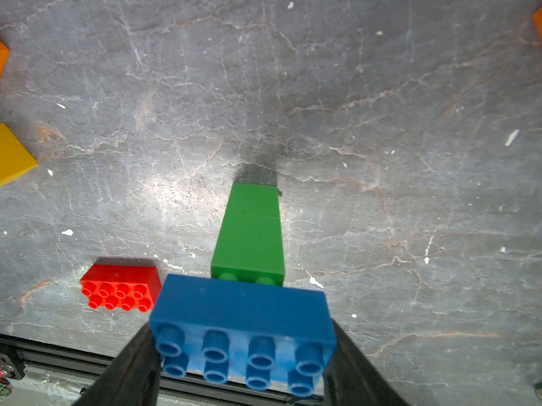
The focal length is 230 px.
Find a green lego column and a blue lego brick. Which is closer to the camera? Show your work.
Green lego column: at (247, 255), depth ≈ 10.2 cm
Blue lego brick: at (254, 332), depth ≈ 7.5 cm
Compare the depths: 7.5 < 10.2
Closer to the camera: blue lego brick
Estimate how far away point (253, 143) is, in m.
0.147
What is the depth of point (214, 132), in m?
0.146
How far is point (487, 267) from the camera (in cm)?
17.3
